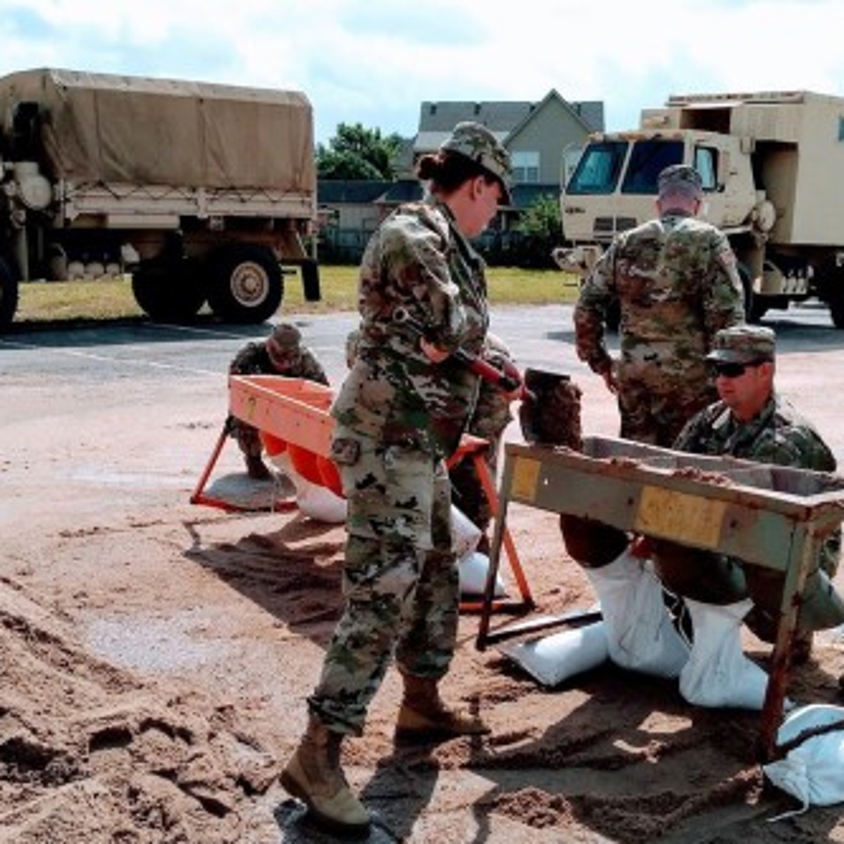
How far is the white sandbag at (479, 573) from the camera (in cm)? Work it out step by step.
Edges: (458, 581), (505, 581)
Actual span ≈ 19.0 cm
Span in pixels = 505 - 458 = 47 px
Focal length ≈ 1350 px
Depth = focal length · actual span / span in pixels = 1350 · 19.0 / 47 = 545.7 cm
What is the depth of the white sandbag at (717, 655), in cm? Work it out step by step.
Edges: (724, 604), (724, 709)
Actual span ≈ 33.8 cm
Span in pixels = 709 - 604 = 105 px
Depth = focal length · actual span / span in pixels = 1350 · 33.8 / 105 = 434.6 cm
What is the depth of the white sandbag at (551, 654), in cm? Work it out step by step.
Edges: (509, 661), (608, 630)
Actual span ≈ 36.1 cm
Span in pixels = √((608 - 509)² + (661 - 630)²) = 104 px
Depth = focal length · actual span / span in pixels = 1350 · 36.1 / 104 = 468.6 cm
